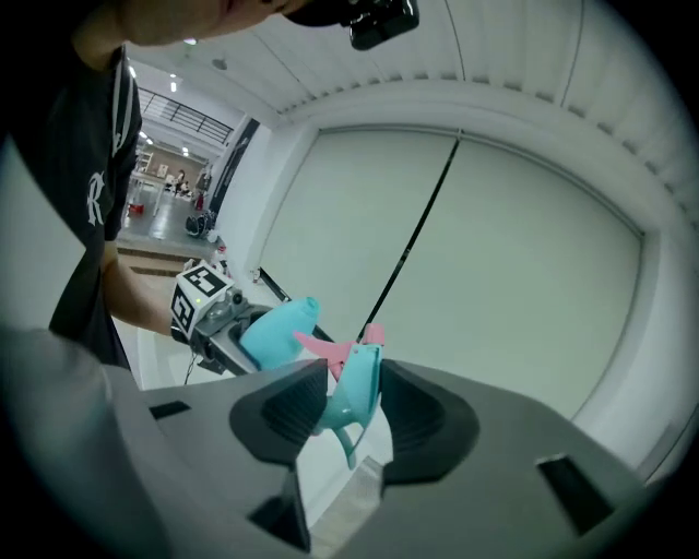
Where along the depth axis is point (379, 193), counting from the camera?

about 87.8 cm

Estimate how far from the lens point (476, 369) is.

about 62.3 cm

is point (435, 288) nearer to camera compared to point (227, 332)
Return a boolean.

false

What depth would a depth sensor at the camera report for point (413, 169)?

about 78.5 cm

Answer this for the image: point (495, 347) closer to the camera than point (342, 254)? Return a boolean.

true

